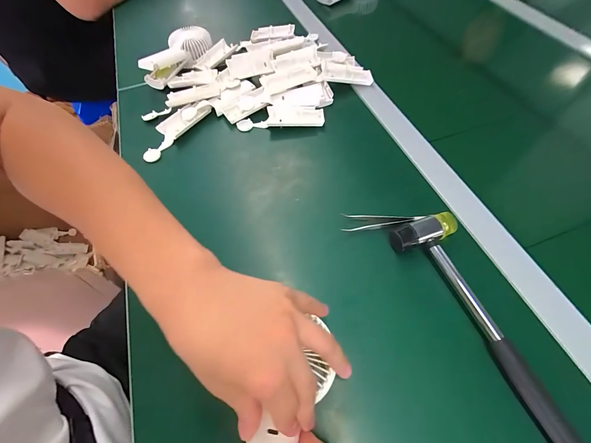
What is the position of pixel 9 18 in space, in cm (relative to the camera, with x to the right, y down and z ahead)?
(-84.0, -59.6, 82.1)

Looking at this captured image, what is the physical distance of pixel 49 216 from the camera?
0.908 meters

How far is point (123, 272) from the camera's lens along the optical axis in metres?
0.202

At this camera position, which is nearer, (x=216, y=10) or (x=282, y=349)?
(x=282, y=349)

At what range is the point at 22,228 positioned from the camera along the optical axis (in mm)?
895

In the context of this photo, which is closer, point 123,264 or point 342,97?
point 123,264

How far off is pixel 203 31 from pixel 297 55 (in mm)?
212

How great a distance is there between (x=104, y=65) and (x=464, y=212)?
3.593 ft

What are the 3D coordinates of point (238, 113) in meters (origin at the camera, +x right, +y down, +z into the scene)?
(-0.094, -0.179, 0.466)

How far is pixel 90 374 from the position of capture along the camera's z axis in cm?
33.4

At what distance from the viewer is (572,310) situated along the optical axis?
10.80 inches

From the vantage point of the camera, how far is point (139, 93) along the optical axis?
0.516 m

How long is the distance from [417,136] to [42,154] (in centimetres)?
41.9

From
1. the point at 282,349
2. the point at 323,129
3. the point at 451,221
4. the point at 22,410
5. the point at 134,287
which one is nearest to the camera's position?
the point at 282,349

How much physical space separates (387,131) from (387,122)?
0.059ft

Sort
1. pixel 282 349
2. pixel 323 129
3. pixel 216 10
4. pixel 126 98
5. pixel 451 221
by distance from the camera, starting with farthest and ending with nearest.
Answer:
pixel 216 10
pixel 126 98
pixel 323 129
pixel 451 221
pixel 282 349

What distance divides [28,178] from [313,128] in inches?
13.51

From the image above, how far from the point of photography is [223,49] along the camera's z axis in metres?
0.570

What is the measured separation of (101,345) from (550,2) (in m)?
1.158

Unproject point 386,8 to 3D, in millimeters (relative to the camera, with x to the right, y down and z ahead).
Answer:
(226, -530, 709)

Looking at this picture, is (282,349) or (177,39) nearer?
(282,349)

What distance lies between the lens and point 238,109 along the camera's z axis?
18.38 inches

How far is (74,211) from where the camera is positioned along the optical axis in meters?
0.220
